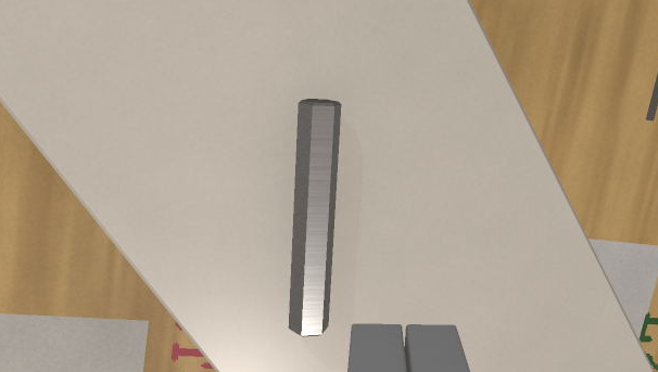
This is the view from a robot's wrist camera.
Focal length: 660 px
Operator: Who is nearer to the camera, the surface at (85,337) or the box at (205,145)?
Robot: box at (205,145)
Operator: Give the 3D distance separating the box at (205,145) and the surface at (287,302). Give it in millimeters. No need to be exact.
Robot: 38
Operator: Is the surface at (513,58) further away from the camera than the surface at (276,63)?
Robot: Yes.
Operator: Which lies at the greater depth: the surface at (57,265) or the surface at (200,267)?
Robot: surface at (57,265)
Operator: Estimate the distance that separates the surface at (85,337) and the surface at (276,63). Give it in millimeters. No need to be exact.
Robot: 86
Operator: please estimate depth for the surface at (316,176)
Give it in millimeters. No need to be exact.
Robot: 129
